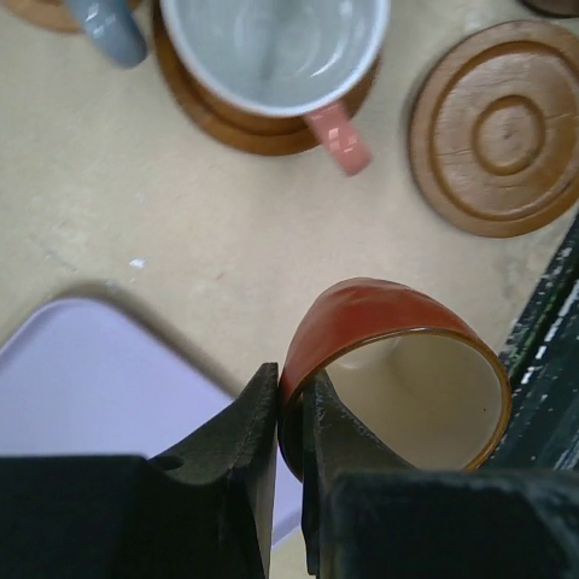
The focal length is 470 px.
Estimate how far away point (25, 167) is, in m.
0.241
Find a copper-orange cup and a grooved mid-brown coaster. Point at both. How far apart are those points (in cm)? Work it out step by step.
Copper-orange cup: at (403, 361), depth ≈ 16.7 cm
Grooved mid-brown coaster: at (508, 139), depth ≈ 25.0 cm
Gap across the image ≈ 12.8 cm
Depth gap = 25.0 - 16.7 = 8.3 cm
Straight-line distance = √(gap across the image² + depth gap²) = √(12.8² + 8.3²) = 15.3 cm
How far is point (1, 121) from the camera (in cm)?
23.3
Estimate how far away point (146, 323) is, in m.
0.278
